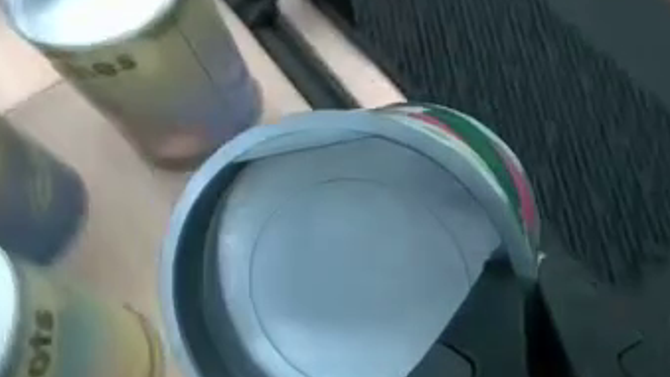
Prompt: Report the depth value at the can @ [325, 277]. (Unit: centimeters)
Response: 11.4 centimeters

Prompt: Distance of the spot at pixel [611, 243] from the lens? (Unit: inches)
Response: 22.6 inches

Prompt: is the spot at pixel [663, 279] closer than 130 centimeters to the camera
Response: yes

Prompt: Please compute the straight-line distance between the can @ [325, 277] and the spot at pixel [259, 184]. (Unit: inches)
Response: 0.8 inches

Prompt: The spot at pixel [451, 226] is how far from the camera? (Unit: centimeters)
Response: 10.6 centimeters

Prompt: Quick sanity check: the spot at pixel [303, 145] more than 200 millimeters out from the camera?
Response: no

